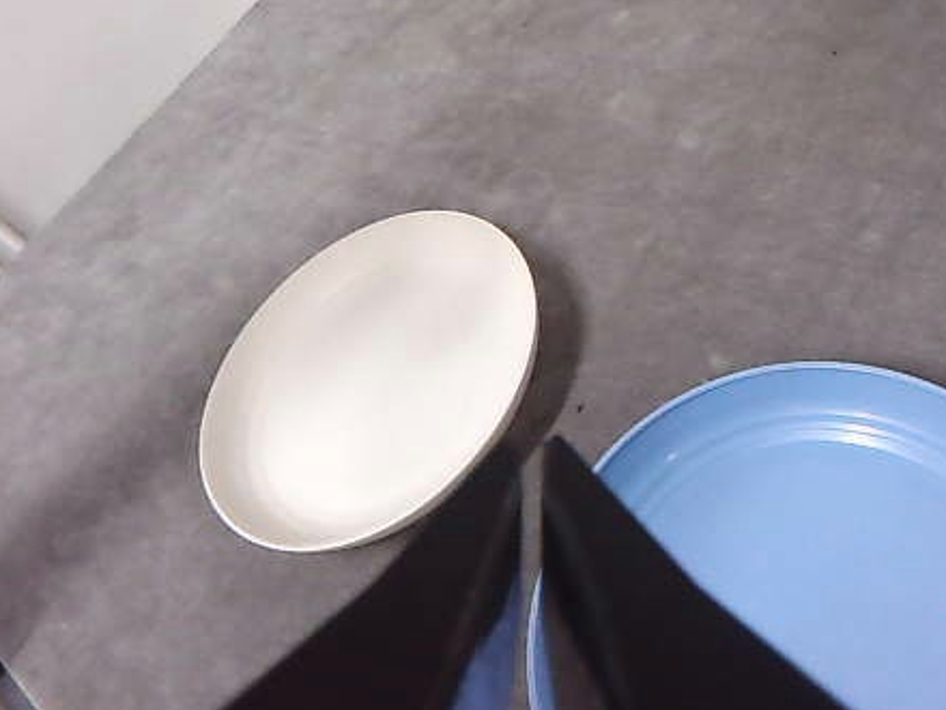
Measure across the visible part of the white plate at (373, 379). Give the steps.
True size ≈ 19.5 cm
Opposite edges: (235, 530), (503, 236)
Apparent size = sqrt((503 - 235)^2 + (530 - 236)^2) = 398 px
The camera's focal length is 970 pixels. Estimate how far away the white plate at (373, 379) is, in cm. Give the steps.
Depth = focal length * true size / apparent size = 970 * 19.5 / 398 = 47.5 cm
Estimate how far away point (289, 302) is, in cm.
56.3
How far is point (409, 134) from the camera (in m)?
0.65
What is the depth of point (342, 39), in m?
0.78
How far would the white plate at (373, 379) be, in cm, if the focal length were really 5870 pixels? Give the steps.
Depth = focal length * true size / apparent size = 5870 * 19.5 / 398 = 287.6 cm
